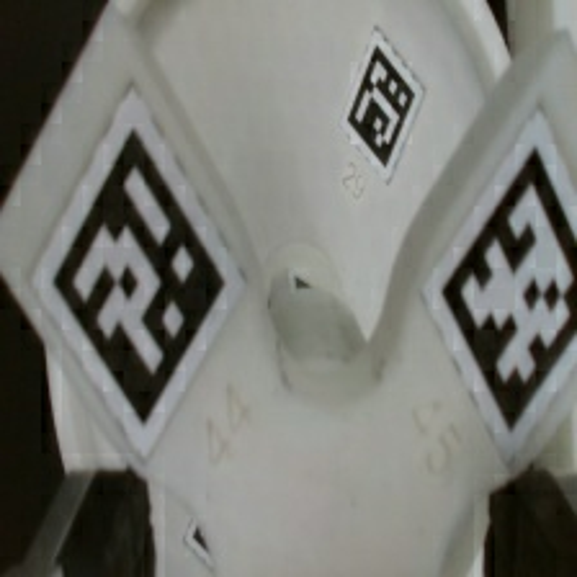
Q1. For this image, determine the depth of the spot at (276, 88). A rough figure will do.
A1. ~17 cm.

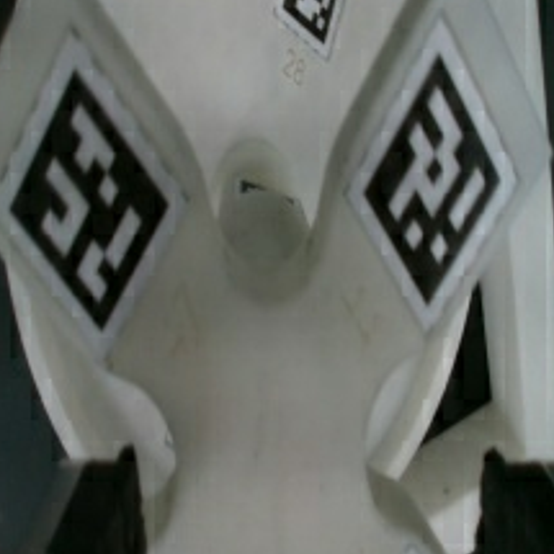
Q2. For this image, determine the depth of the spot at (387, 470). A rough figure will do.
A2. ~21 cm.

